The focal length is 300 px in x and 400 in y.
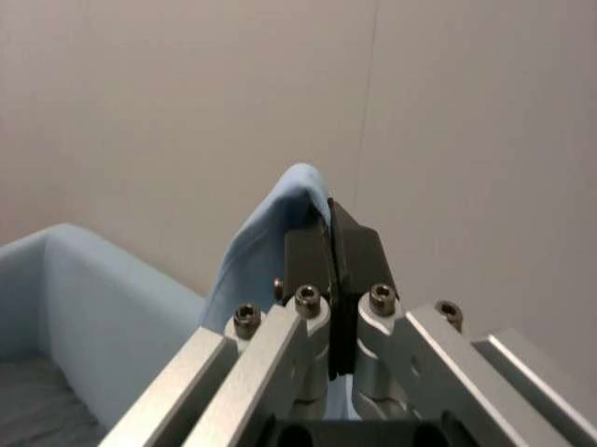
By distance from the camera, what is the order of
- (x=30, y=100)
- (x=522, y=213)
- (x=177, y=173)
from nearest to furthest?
1. (x=522, y=213)
2. (x=177, y=173)
3. (x=30, y=100)

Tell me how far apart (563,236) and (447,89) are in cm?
25.2

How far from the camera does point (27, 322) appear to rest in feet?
3.751

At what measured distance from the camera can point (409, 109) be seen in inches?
22.75

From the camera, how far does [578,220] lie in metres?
0.450

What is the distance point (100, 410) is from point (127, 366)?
214 millimetres

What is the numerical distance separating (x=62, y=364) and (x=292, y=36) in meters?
1.235

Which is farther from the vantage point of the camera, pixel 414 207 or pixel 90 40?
pixel 90 40

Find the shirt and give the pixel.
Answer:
(265, 242)

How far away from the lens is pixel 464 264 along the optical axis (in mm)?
539

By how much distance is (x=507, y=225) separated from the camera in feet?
1.641

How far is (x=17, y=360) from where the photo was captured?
109.5cm

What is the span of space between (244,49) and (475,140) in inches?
22.60

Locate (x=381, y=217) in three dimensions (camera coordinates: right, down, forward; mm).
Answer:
(174, -12, 620)

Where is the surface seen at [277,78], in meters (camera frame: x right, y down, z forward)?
(-0.044, -0.270, 0.745)

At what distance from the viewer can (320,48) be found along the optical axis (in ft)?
2.223

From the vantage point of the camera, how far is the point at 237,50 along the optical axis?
2.664 ft

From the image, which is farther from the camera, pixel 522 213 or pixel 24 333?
pixel 24 333
